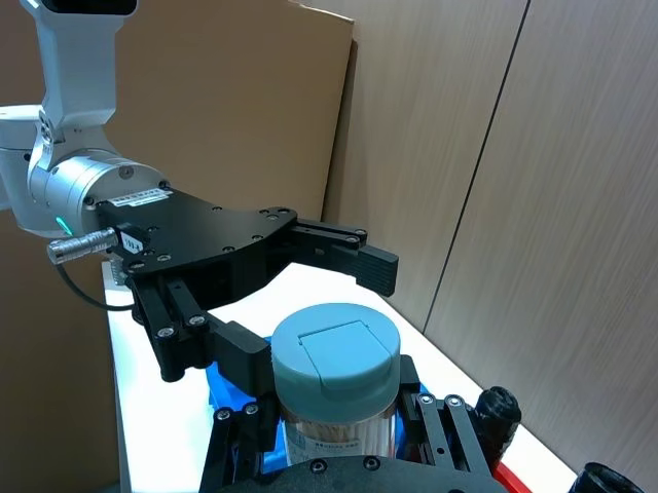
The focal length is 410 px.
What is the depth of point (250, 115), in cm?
80.8
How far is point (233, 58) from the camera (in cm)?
74.6
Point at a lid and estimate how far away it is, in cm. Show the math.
Pixel: (334, 354)
Endpoints: (272, 364), (400, 364)
Size in pixels = 400 - 272 = 128 px
True size ~ 4.2 cm
Depth = focal length * true size / size in pixels = 410 * 4.2 / 128 = 13.5 cm
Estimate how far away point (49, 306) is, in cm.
74.8
